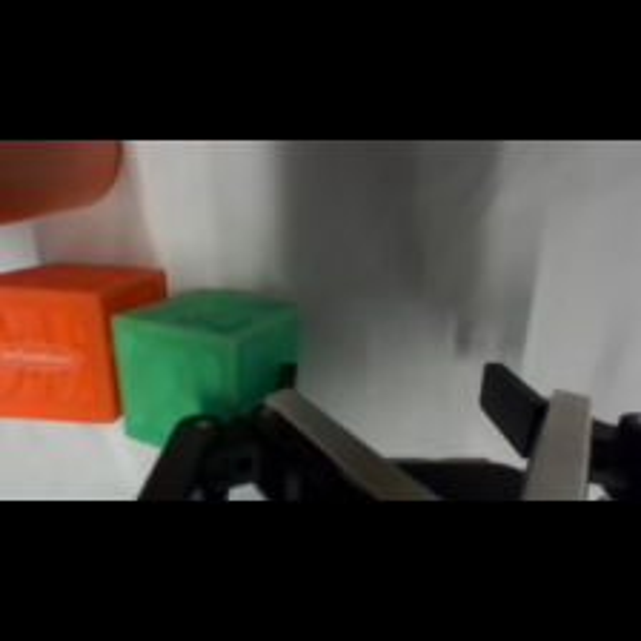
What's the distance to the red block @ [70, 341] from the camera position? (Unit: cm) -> 13.1 cm
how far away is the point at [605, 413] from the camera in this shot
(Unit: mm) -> 202 mm
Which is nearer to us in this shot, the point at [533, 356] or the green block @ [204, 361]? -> the green block @ [204, 361]
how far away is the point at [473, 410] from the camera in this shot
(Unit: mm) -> 201 mm
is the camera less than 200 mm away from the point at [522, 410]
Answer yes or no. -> yes
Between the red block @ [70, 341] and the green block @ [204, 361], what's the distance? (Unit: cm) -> 5.2 cm
